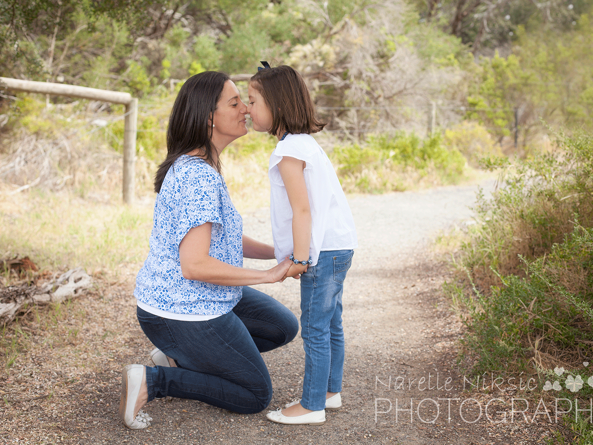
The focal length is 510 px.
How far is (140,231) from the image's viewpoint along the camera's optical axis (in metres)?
5.00

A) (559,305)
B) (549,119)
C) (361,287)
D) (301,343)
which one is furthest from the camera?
(549,119)

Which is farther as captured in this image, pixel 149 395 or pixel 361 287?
pixel 361 287

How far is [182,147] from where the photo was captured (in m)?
2.13

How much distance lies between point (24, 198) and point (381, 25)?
8369 mm

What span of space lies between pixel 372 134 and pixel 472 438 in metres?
7.67

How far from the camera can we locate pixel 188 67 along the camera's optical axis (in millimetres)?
11041

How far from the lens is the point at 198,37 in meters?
11.1

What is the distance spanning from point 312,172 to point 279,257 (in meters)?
0.41

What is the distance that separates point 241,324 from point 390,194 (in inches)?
230

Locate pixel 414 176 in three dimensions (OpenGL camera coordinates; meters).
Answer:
(1.96, 0.75, -8.34)

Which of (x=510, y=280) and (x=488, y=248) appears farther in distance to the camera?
(x=488, y=248)

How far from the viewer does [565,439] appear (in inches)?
75.6

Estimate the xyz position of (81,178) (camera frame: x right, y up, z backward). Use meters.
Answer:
(-2.82, 0.58, -6.65)

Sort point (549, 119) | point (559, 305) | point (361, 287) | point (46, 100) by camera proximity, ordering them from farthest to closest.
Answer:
point (549, 119), point (46, 100), point (361, 287), point (559, 305)

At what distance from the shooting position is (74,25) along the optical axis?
9045 millimetres

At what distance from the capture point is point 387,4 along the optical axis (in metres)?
11.4

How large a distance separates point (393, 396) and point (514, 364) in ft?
1.94

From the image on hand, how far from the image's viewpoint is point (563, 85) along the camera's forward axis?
1394cm

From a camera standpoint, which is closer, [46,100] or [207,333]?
[207,333]

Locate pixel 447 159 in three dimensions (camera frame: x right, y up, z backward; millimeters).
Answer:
(2634, 1099, -8809)

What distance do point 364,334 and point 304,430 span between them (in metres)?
1.13

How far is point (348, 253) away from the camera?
2.09m
